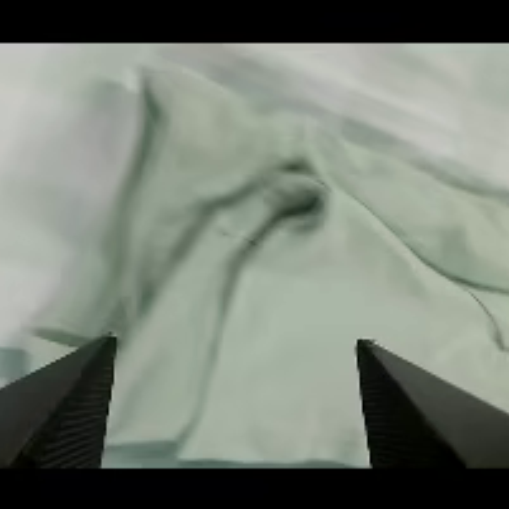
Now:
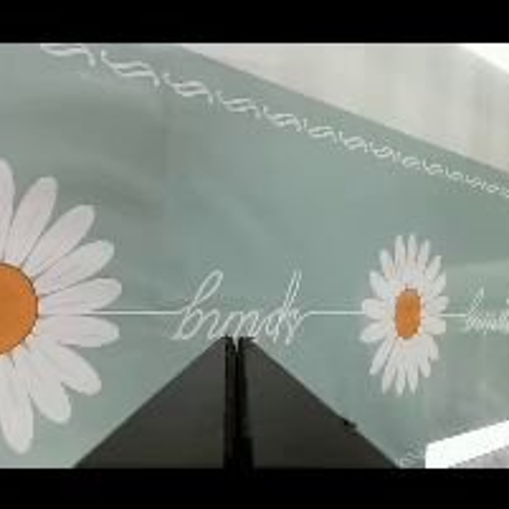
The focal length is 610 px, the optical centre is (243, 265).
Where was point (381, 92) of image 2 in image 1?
out of view
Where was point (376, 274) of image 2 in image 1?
out of view
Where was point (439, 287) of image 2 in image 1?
out of view
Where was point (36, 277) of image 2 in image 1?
out of view
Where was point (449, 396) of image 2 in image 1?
out of view
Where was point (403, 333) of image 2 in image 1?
out of view
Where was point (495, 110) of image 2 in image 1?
out of view
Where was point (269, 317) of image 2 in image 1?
out of view
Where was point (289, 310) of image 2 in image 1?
out of view
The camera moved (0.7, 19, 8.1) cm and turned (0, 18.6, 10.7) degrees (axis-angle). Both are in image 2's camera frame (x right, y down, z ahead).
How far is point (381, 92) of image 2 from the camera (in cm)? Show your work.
Same point in image 1: out of view, so can't triangulate
Estimated depth ≈ 41.8 cm
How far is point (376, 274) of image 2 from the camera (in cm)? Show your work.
Same point in image 1: out of view, so can't triangulate
Estimated depth ≈ 42.1 cm
